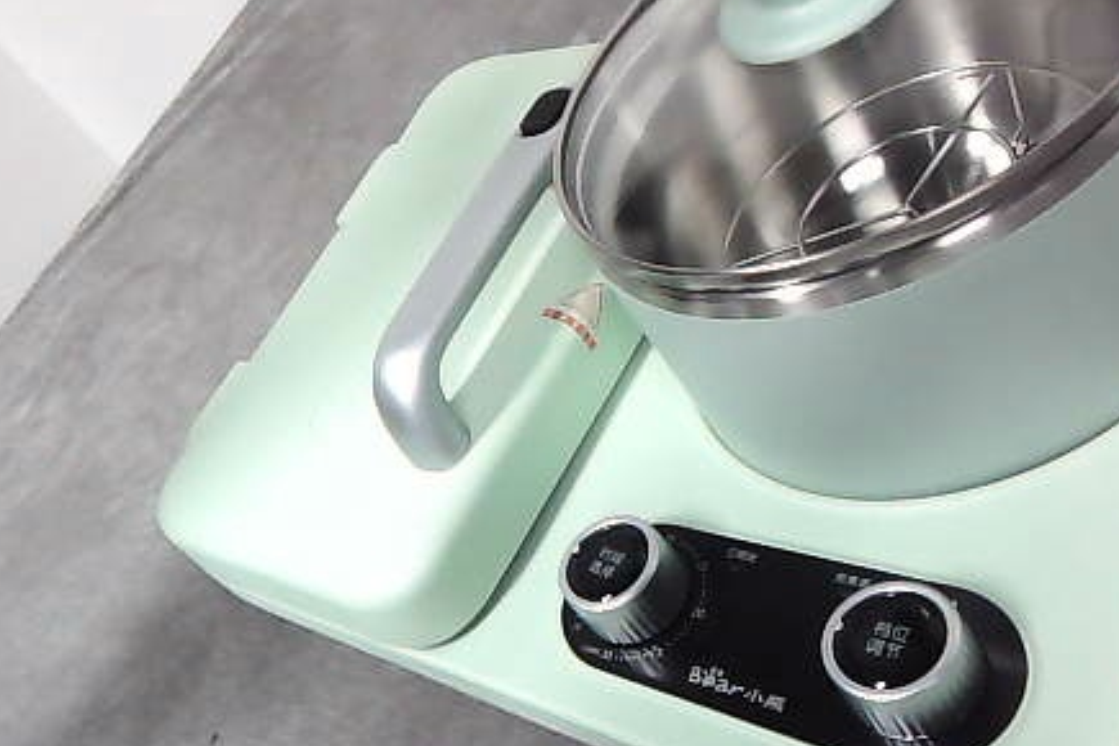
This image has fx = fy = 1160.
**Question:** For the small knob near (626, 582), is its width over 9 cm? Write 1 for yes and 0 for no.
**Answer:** 0

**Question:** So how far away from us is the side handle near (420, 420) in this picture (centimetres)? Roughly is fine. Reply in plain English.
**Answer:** Depth: 36 cm.

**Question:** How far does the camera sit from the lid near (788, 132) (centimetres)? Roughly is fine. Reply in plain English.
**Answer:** About 33 cm.

